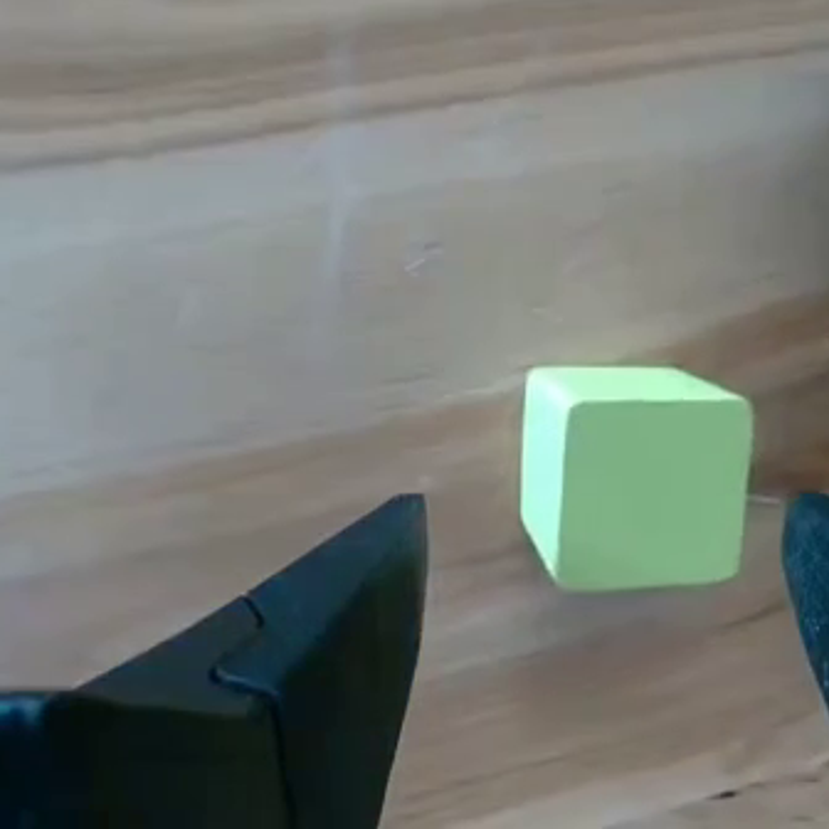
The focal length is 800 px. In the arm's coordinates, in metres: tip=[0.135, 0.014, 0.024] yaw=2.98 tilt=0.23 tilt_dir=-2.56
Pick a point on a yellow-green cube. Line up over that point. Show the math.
Yellow-green cube: at (635, 477)
Spot straight below the gripper: (591, 495)
Offset right in the image ≈ 0.007 m
Offset up in the image ≈ 0.002 m
Image right, in the arm's axes = (cos(yaw), sin(yaw)) = (cos(2.98), sin(2.98)) = (-0.987, 0.161)
Image up, in the arm's axes = (-sin(yaw), cos(yaw)) = (-0.161, -0.987)
Move = offset right × image right + offset up × image up = 0.007 × (-0.987, 0.161) + 0.002 × (-0.161, -0.987) = (-0.007, -0.001) m
New position = tip + move = (0.135, 0.014) + (-0.007, -0.001) = (0.128, 0.013) m
Distance to move = √((-0.007)² + (-0.001)²) = 0.007 m
Already lined up (within 0.02 m)? 0.007 < 0.02, so yes
